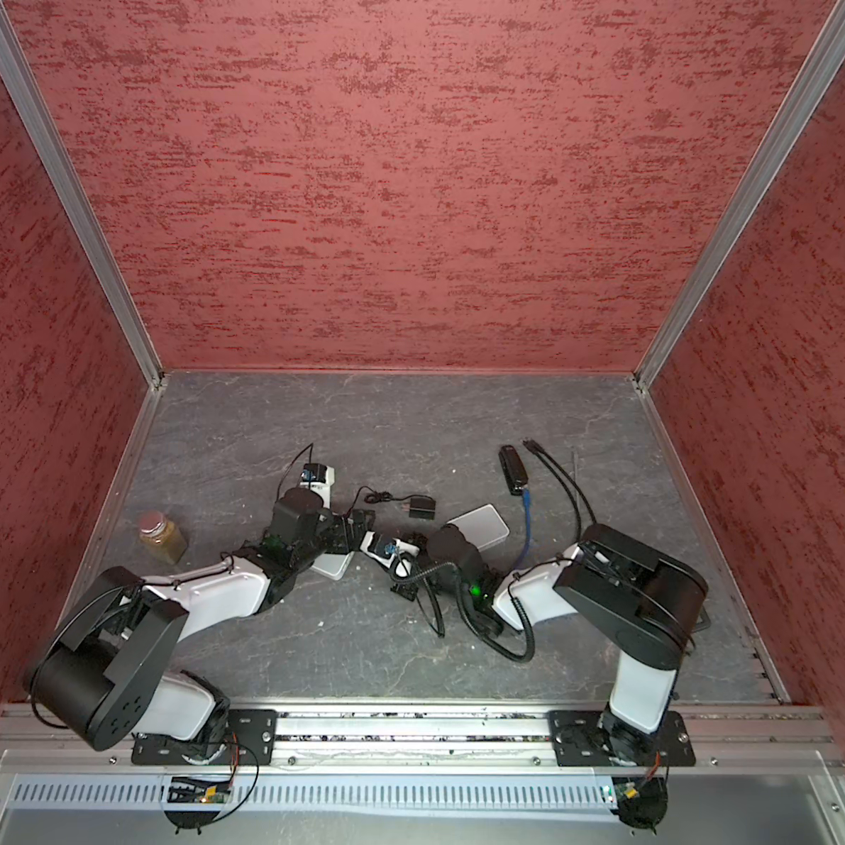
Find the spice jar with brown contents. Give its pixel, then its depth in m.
(167, 536), 0.870 m
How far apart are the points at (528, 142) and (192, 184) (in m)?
0.58
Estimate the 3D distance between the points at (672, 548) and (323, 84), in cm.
100.0
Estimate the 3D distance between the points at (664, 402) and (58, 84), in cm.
133.6
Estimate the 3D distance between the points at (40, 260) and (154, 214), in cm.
21.6
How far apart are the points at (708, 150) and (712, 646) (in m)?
0.84
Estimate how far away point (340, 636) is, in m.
0.85
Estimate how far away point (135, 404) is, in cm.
120.7
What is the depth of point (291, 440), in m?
1.11
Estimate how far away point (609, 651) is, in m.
0.84
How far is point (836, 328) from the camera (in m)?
0.76
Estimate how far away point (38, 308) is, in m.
0.85
